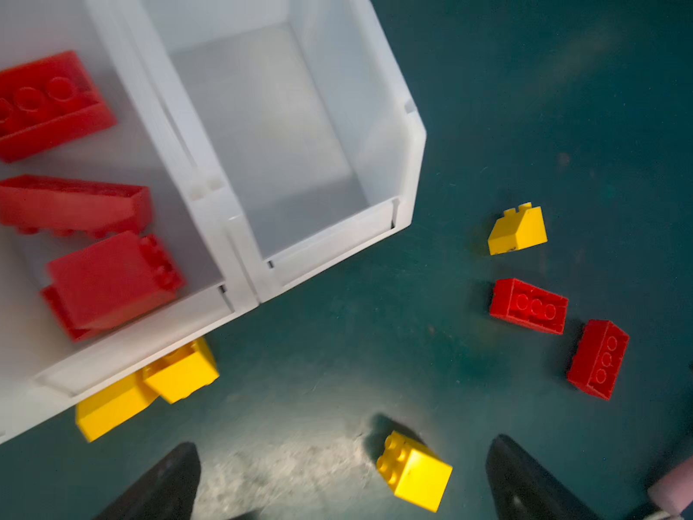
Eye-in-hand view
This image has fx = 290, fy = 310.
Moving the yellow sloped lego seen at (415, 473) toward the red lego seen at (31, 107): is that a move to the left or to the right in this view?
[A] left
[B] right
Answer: A
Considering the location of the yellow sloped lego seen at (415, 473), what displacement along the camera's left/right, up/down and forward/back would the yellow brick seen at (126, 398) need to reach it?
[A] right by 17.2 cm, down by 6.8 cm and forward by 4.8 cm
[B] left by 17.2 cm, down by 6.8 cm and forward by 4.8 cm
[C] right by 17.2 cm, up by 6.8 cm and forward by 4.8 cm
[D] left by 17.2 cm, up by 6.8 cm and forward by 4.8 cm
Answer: A
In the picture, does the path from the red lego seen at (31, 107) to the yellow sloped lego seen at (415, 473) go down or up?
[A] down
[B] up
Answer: A
